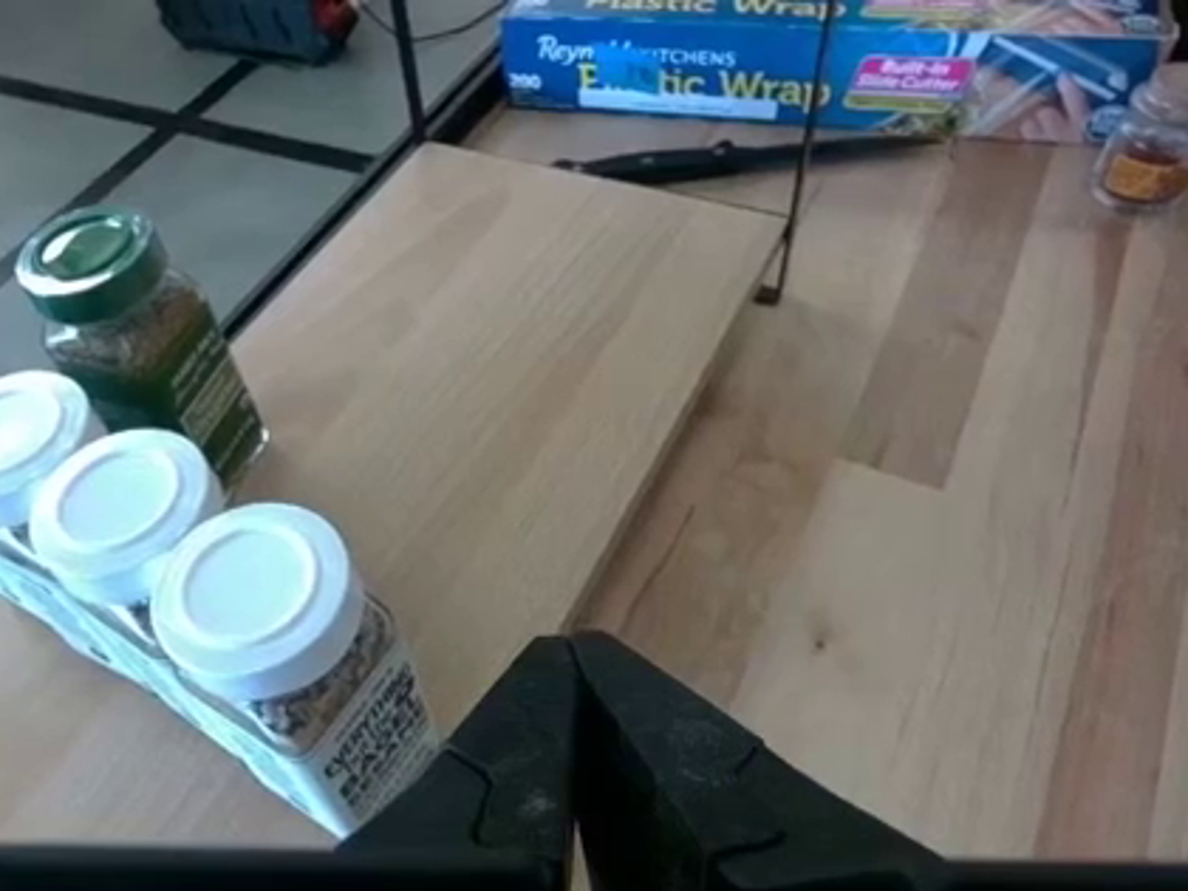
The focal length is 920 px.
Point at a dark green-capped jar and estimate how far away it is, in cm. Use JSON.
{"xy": [140, 338], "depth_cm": 29.1}
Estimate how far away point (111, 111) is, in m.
2.292
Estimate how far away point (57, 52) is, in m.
2.544
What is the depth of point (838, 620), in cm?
34.2
